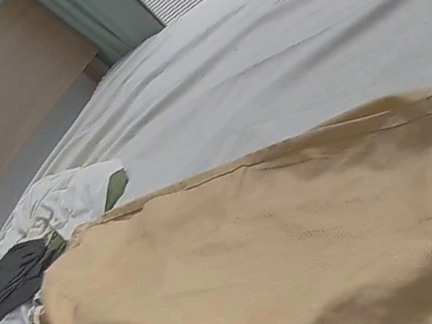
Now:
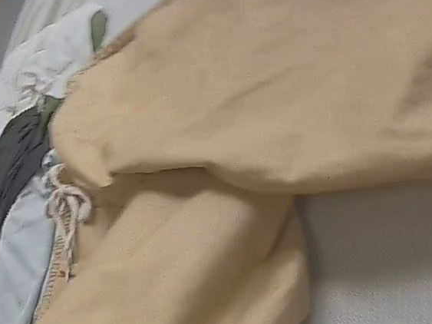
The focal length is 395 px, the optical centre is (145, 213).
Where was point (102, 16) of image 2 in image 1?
[123, 176]
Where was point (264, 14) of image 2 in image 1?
[239, 233]
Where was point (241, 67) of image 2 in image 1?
[206, 278]
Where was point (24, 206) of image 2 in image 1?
out of view
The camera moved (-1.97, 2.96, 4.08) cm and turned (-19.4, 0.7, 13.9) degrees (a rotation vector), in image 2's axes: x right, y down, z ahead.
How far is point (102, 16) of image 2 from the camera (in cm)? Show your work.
Match in image 1: (123, 176)
Lens distortion: too large to triangulate
Estimated depth ≈ 51.8 cm
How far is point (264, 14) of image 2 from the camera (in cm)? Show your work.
Match in image 1: (239, 233)
Lens distortion: too large to triangulate
Estimated depth ≈ 22.6 cm
